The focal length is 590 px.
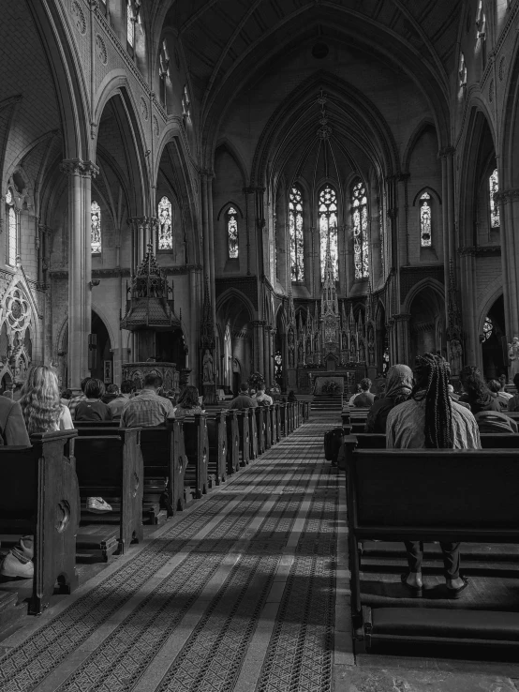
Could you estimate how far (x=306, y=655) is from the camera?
2.96m

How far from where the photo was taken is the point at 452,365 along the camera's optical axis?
2630 centimetres

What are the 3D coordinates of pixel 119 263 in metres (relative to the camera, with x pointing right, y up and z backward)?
(-6.90, 4.09, -29.05)

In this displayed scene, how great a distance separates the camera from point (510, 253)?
720 inches

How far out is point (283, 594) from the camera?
12.7 feet

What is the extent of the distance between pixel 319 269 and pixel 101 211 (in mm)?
16501

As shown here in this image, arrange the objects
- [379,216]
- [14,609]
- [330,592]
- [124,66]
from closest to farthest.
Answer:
[14,609], [330,592], [124,66], [379,216]

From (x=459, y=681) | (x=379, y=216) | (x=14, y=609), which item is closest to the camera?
(x=459, y=681)

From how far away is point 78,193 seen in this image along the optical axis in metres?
15.8

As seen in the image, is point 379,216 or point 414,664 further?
point 379,216

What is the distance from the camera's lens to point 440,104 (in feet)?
94.3

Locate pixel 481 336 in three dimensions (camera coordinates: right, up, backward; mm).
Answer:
(10085, 446, -26719)

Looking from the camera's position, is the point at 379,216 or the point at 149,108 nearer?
the point at 149,108

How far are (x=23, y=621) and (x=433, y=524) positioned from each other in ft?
7.76

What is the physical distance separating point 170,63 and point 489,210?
1585 centimetres

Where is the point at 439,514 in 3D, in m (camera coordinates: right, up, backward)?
(0.92, -0.86, -3.02)

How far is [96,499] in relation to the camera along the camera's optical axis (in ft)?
19.5

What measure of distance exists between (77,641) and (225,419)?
19.2 ft

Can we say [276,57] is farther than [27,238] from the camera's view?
Yes

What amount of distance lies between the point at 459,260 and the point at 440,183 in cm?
652

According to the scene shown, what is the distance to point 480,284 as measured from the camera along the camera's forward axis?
26.4 m

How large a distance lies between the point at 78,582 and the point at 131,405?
2.86 meters

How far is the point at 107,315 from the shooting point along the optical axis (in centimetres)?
2877
